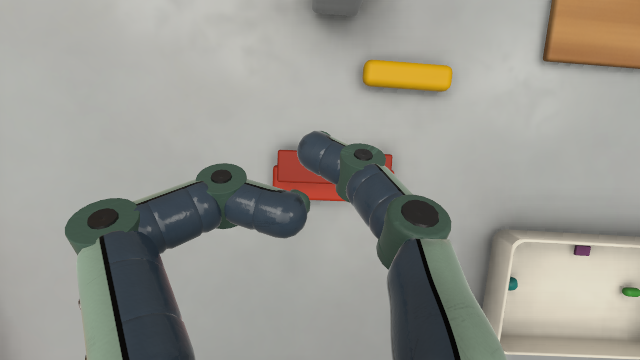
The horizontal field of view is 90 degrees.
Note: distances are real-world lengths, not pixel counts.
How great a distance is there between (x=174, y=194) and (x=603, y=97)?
0.343 metres

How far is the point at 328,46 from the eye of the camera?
25.6 centimetres

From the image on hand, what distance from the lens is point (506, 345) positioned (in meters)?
0.275

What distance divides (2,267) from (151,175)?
0.495 feet

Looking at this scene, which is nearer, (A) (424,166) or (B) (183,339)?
(B) (183,339)

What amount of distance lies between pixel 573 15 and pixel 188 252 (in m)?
0.364

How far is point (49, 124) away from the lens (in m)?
0.257

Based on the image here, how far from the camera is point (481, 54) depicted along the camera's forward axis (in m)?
0.261

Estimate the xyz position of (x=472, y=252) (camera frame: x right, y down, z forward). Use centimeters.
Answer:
(13.4, 6.4, 28.5)

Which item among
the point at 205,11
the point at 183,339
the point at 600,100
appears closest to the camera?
the point at 183,339

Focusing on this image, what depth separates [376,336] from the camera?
0.294 meters

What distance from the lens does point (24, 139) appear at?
25.8cm

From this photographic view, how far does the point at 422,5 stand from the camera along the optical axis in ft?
0.832

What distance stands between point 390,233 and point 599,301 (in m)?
0.346

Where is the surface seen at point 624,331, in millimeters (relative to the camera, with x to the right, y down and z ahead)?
(281, 140, 298)

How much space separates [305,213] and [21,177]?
0.308 m

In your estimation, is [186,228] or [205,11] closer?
[186,228]

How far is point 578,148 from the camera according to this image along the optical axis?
275 millimetres

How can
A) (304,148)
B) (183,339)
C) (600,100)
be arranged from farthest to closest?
(600,100), (304,148), (183,339)

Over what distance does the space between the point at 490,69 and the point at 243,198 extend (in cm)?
26.6

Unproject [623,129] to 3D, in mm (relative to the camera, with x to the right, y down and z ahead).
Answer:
(257, -43, 274)

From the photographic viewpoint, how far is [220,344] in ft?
0.950
